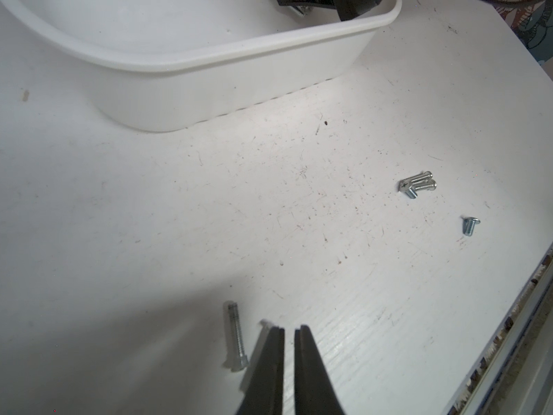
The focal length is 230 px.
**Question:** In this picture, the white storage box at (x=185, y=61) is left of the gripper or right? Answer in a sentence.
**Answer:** The white storage box at (x=185, y=61) is positioned to the gripper's left.

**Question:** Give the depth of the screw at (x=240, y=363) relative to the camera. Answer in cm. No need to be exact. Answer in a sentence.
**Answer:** The range from the camera to the screw at (x=240, y=363) is 13cm.

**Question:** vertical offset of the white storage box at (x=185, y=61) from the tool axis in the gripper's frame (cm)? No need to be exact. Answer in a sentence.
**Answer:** Relative to where the jaws point in the wrist view, the white storage box at (x=185, y=61) is 9cm up.

